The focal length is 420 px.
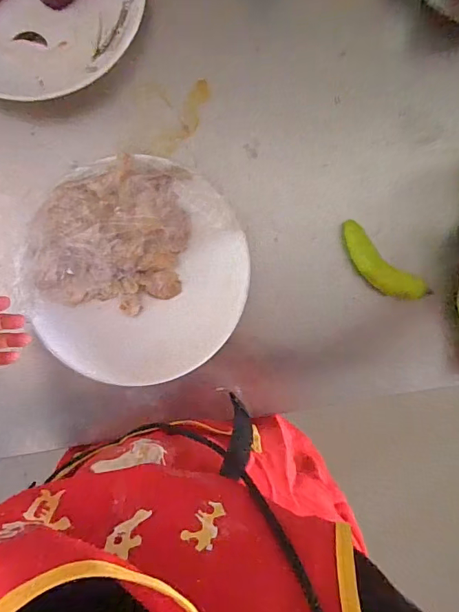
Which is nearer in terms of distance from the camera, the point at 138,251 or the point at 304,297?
the point at 138,251

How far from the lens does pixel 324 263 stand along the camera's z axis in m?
0.530

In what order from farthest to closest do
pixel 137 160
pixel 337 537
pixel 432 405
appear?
1. pixel 432 405
2. pixel 137 160
3. pixel 337 537

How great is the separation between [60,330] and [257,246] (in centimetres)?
25.7

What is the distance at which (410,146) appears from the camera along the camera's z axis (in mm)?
520

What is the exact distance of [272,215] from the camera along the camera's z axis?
1.692 ft

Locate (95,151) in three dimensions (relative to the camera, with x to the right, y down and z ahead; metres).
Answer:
(-0.167, -0.193, 0.504)

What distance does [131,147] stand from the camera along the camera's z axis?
50.4 centimetres

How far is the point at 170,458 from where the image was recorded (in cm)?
32.3

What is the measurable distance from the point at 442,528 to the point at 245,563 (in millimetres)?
396

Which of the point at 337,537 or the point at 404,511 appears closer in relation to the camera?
the point at 337,537

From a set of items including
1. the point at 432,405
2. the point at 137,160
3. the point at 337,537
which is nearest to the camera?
the point at 337,537

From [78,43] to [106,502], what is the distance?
1.669ft

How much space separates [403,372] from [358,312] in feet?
0.303

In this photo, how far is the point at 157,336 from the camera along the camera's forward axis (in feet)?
1.656

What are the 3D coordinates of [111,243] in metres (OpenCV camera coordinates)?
(-0.134, -0.072, 0.465)

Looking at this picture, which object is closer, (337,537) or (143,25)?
(337,537)

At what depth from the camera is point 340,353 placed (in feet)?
1.787

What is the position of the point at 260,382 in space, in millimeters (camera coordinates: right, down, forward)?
(39, 97, 540)

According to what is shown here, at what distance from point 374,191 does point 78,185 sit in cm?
35.9

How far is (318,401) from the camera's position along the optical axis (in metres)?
0.545

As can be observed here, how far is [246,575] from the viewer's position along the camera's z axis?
195 millimetres

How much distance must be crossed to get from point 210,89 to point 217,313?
0.904ft
